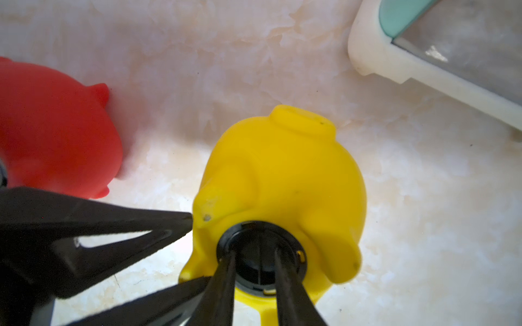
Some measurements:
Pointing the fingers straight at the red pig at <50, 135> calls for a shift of 142 mm to the left and 44 mm up.
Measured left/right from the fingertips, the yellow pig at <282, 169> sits 12 mm to the right.
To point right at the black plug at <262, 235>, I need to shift 3 mm to the right and 17 mm up.
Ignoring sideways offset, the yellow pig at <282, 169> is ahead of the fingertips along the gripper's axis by 9 mm.
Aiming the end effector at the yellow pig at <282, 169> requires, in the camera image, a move up.
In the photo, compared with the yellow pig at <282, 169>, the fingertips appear lower.
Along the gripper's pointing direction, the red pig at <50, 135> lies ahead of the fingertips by 55 mm.
